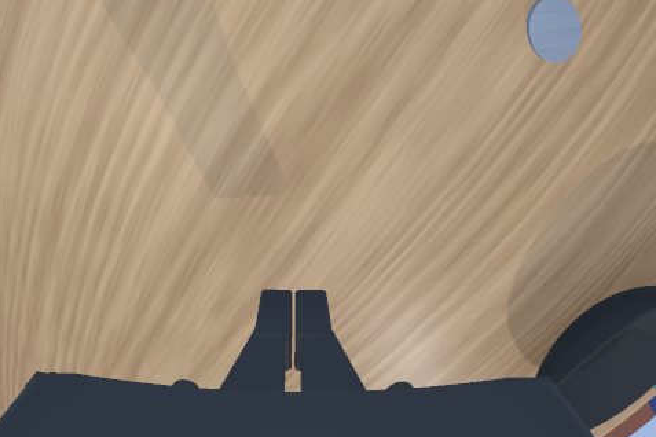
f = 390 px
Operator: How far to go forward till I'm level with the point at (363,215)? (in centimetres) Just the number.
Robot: 1.5
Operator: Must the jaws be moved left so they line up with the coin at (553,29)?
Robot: no
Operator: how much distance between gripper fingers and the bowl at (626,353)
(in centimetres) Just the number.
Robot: 21.3
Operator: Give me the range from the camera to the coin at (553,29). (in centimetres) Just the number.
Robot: 8.5
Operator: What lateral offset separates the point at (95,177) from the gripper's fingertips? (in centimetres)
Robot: left by 6.1
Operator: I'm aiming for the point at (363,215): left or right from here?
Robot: right
